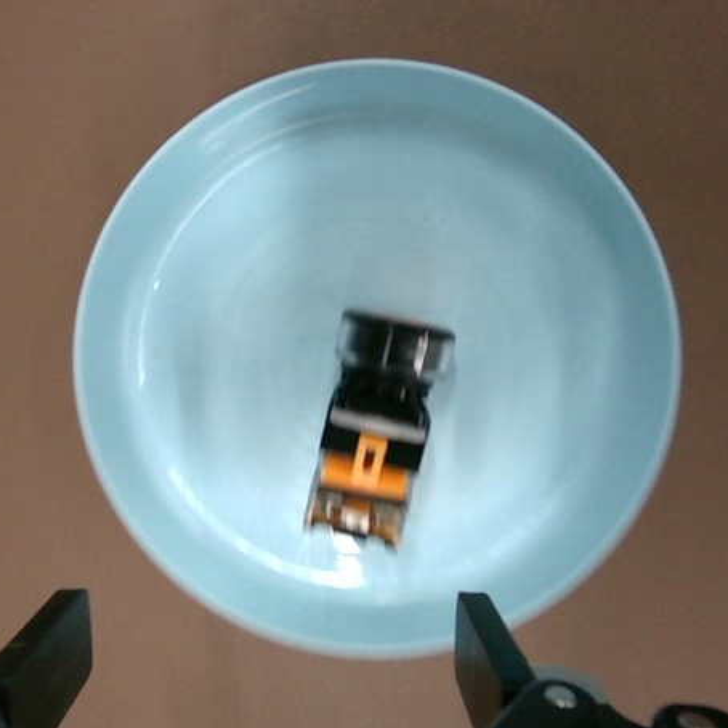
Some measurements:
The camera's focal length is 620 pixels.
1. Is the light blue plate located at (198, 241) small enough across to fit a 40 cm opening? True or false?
true
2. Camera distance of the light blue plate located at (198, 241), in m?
0.201 m
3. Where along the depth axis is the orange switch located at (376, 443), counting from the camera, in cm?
18.0 cm
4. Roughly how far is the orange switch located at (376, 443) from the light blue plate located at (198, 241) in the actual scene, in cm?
8.7 cm
